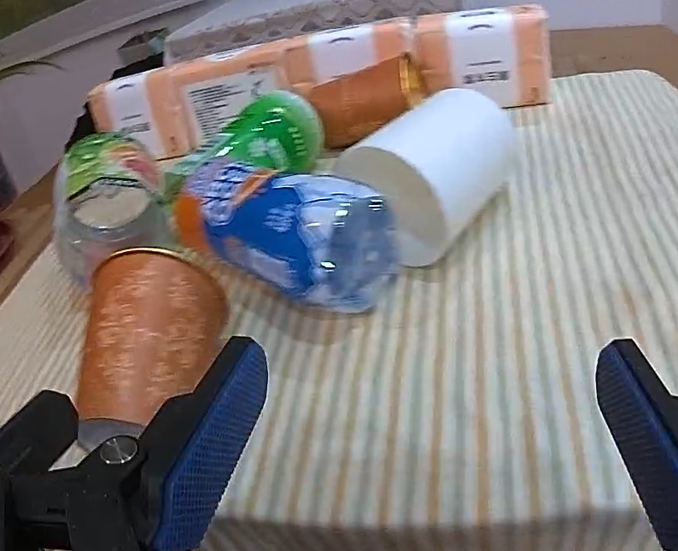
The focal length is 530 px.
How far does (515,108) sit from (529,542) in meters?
0.352

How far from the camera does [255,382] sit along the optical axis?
0.118 meters

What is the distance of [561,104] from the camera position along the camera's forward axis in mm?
401

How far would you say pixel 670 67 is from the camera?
1144mm

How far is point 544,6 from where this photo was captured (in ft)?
4.936

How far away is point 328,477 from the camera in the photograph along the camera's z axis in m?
0.202

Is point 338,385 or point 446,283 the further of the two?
point 446,283

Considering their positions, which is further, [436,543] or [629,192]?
[629,192]

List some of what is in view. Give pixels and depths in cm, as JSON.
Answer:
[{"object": "white cup", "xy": [436, 169], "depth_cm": 24.8}]

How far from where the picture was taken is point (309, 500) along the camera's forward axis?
19.5cm

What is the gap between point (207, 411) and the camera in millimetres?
95

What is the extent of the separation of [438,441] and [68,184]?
0.877 ft

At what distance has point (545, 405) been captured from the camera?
200 millimetres

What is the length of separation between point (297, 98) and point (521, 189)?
176 mm

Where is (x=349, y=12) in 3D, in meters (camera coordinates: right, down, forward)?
(0.008, -0.543, 1.003)

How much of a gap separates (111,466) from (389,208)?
0.200 m

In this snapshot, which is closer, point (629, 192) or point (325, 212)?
point (325, 212)

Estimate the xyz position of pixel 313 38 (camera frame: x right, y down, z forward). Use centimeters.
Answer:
(-2.6, -19.8, 41.6)
